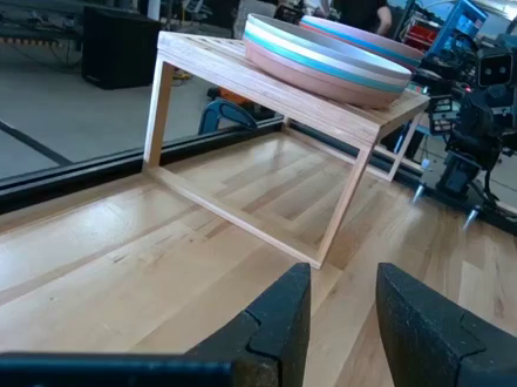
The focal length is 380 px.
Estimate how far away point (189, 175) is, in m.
0.511
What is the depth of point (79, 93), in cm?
292.5
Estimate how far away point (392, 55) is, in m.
0.533
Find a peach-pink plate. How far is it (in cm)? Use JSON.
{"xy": [301, 56], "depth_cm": 33.6}
